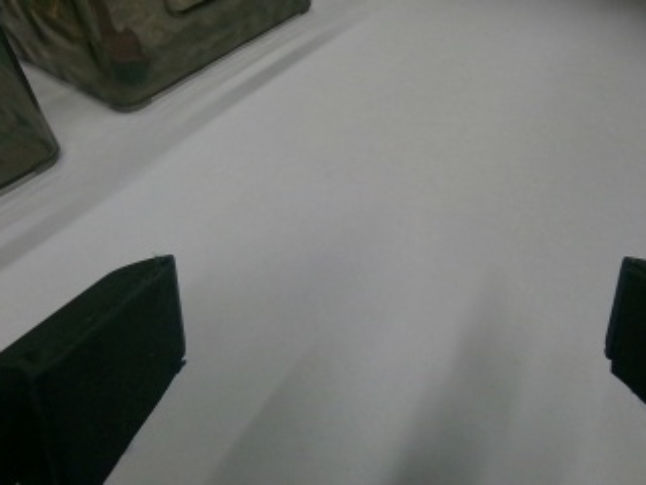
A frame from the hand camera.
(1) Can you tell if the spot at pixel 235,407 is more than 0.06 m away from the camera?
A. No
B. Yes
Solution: B.
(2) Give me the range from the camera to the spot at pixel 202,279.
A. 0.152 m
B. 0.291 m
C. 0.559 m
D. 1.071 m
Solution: A.
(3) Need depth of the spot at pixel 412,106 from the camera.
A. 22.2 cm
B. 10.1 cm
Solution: A.
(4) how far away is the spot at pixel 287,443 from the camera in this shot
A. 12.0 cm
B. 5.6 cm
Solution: A.
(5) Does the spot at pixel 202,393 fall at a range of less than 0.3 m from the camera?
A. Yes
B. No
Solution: A.
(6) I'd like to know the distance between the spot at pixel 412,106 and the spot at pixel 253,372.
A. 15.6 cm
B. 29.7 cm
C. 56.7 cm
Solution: A.
